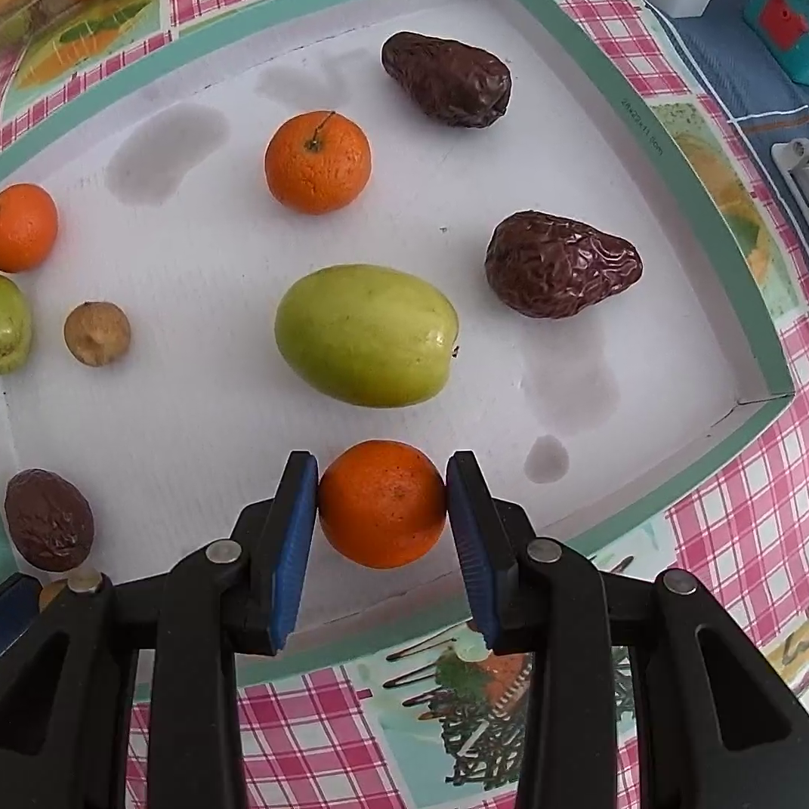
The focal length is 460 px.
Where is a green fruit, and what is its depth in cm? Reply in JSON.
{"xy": [364, 333], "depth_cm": 11.3}
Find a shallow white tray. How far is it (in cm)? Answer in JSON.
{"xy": [591, 418], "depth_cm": 14.1}
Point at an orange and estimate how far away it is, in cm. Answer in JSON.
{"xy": [381, 500], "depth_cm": 11.1}
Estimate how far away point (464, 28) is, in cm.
17.6
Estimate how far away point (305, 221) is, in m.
0.158
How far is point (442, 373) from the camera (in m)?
0.118
